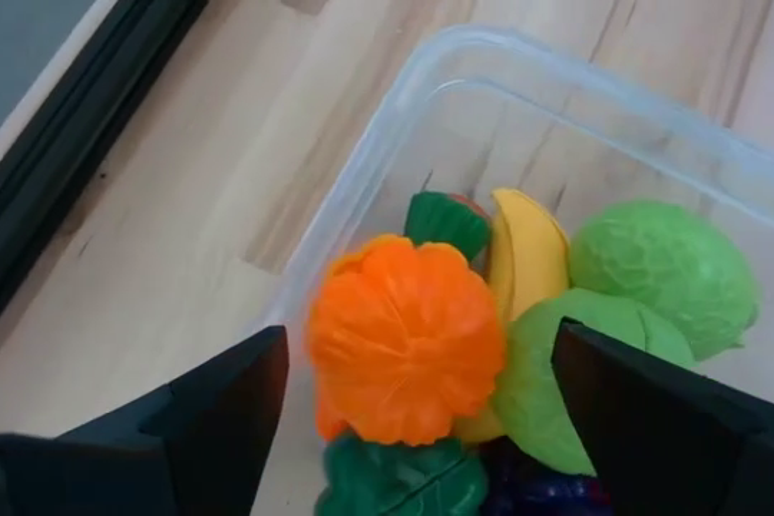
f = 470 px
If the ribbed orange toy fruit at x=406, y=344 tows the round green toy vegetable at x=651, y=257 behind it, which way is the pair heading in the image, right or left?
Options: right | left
left

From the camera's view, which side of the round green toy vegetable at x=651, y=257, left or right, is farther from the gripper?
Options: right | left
right

